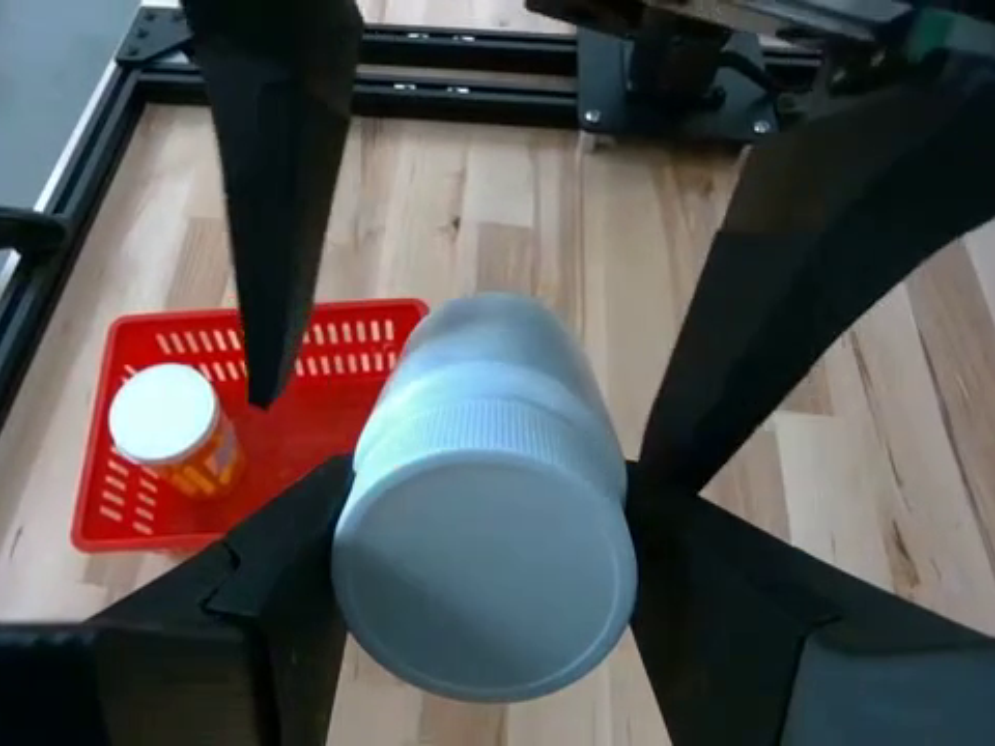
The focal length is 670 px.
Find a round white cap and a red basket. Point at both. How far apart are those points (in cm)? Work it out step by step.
Round white cap: pixel (166, 405), depth ≈ 28.3 cm
Red basket: pixel (133, 514), depth ≈ 30.5 cm
Difference in the image plane ≈ 5.6 cm
Depth difference = 30.5 - 28.3 = 2.2 cm
Straight-line distance = sqrt(difference in the image plane^2 + depth difference^2) = sqrt(5.6^2 + 2.2^2) = 6.0 cm
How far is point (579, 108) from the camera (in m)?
0.43
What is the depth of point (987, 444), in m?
0.34
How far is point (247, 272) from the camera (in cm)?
10.3
